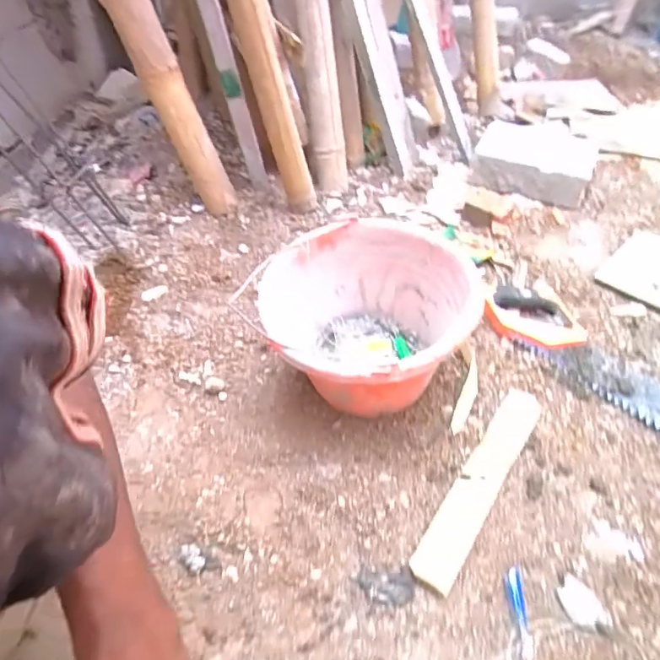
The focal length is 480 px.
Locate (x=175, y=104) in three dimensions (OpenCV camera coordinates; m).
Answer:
(-0.252, -0.367, 0.779)

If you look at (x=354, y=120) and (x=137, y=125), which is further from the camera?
(x=137, y=125)

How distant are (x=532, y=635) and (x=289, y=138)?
0.750 metres

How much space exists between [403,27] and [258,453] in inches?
56.62

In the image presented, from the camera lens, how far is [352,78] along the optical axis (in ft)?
3.208

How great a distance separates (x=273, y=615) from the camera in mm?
450

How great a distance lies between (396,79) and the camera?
3.138 ft

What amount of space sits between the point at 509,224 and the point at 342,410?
481 millimetres

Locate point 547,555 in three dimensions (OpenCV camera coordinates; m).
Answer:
(0.211, 0.219, 0.464)

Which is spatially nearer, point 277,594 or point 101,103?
point 277,594

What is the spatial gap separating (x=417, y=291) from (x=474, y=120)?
0.739 m

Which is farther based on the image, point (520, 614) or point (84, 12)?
point (84, 12)

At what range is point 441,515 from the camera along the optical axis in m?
0.493

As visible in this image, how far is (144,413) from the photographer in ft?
1.963

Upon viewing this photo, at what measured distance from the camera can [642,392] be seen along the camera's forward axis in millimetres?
594

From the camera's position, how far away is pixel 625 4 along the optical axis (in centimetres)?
147.5

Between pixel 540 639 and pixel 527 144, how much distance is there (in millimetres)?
868

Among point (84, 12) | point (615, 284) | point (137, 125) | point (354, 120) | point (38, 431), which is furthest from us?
point (84, 12)

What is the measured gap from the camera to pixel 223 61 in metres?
0.796

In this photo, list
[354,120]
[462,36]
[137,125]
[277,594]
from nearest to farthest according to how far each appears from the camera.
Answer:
[277,594] → [354,120] → [137,125] → [462,36]

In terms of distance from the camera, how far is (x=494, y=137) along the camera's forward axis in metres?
0.951

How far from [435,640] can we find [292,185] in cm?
70.5

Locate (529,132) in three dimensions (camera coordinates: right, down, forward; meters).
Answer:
(0.422, -0.416, 1.011)
